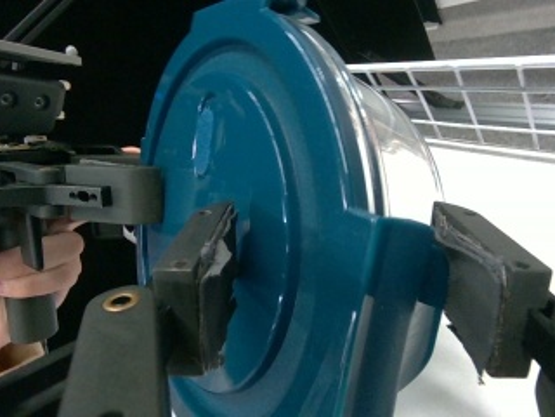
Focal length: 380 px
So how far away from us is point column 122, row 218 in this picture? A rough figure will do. I'd say 17 cm.
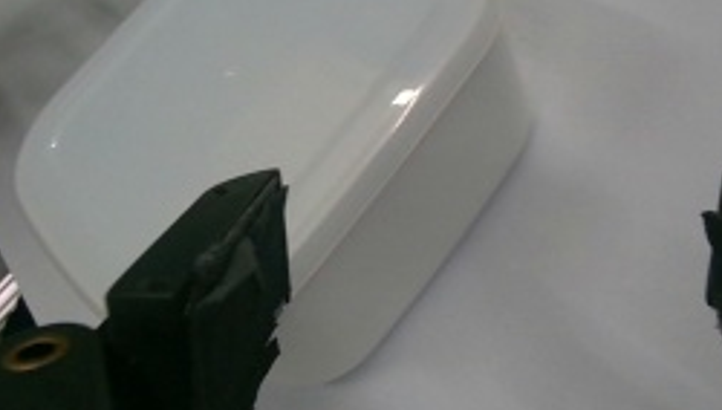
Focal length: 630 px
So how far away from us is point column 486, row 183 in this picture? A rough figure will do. I'd say 19 cm.
